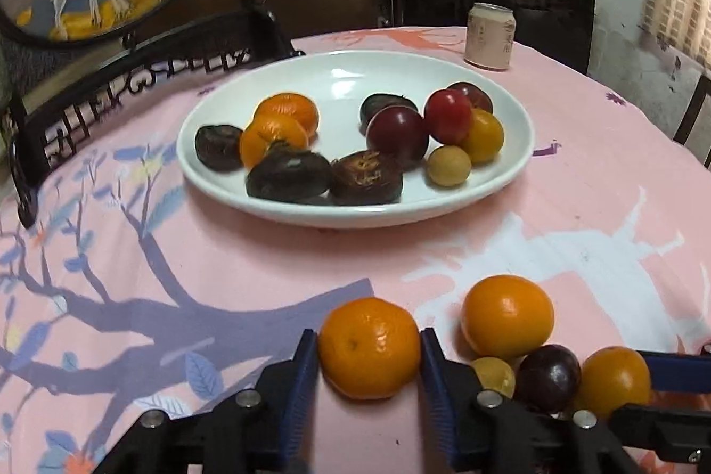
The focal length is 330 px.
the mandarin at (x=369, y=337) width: 4 cm
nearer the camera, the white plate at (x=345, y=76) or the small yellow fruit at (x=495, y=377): The small yellow fruit
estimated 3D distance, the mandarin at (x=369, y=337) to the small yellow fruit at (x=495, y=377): 5 cm
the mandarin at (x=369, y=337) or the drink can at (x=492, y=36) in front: The mandarin
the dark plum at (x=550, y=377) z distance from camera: 10 cm
